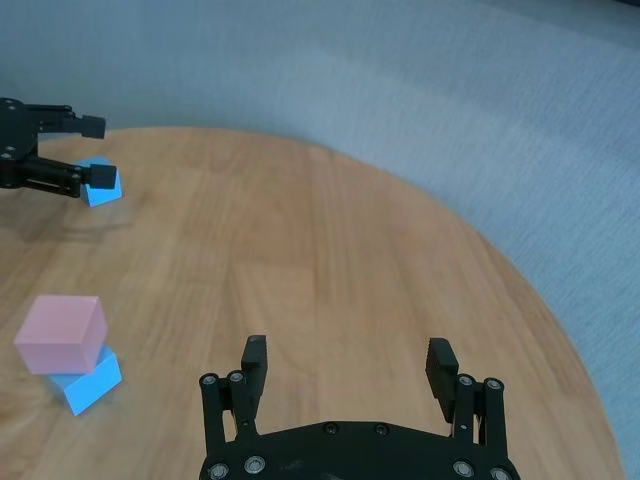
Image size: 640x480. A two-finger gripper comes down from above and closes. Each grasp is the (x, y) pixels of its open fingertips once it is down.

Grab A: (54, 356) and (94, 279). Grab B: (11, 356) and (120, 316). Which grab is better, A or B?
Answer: B

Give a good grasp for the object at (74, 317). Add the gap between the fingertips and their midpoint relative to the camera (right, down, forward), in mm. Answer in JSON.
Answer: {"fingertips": [[4, 385], [132, 335]], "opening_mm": 63, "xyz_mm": [-137, 65, 218]}

